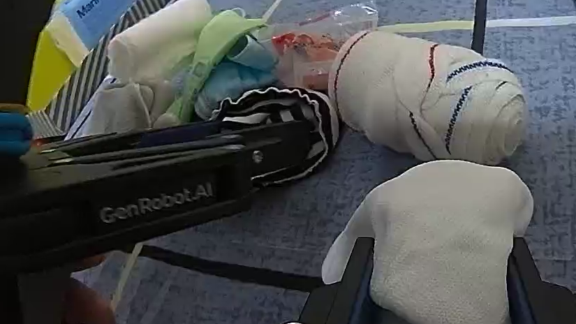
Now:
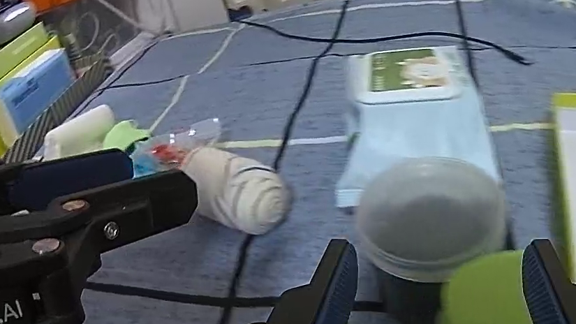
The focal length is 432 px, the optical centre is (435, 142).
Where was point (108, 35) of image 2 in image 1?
out of view
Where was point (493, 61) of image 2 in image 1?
out of view
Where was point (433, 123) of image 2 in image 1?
out of view
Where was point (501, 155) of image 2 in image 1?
out of view
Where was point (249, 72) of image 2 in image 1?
out of view
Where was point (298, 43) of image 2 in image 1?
out of view
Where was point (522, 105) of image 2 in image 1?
out of view
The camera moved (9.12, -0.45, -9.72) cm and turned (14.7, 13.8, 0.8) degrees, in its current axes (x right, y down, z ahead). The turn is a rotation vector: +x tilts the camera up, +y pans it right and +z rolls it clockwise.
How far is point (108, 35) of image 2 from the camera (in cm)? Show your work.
Match in image 1: out of view, so can't triangulate
Depth by eye ≈ 61.8 cm
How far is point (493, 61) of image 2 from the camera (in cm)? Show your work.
Match in image 1: out of view, so can't triangulate
Depth by eye ≈ 44.2 cm
